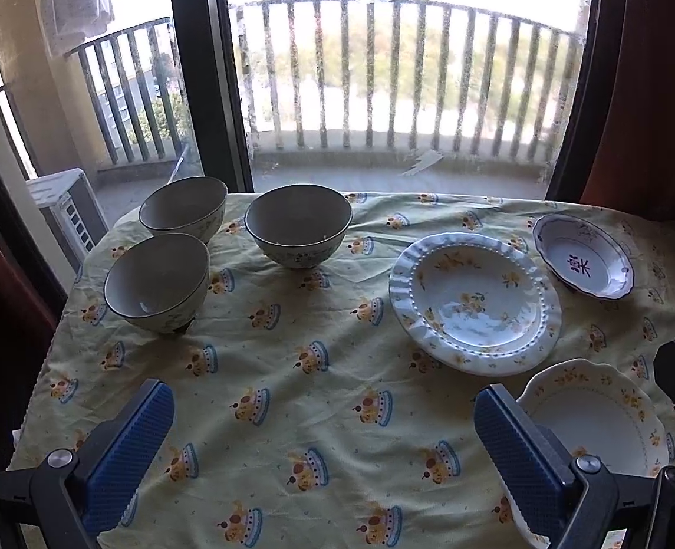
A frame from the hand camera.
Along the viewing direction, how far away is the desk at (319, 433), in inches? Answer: 12
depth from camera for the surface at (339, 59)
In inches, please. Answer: 24
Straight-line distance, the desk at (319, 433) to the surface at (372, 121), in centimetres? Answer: 60
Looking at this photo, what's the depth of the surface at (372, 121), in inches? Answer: 27
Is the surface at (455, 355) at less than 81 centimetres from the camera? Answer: Yes
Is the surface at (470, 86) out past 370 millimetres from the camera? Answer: Yes
